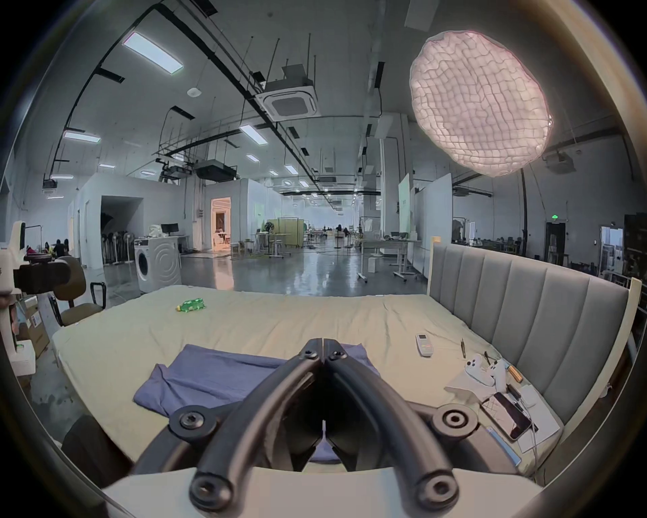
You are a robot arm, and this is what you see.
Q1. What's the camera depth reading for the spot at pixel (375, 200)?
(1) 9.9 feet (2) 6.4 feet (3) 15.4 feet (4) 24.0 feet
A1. 4

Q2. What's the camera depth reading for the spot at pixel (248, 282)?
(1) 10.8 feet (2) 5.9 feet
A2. 1

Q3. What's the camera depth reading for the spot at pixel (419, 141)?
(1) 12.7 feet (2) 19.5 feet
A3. 2

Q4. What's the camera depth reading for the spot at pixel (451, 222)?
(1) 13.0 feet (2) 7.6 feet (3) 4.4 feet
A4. 2

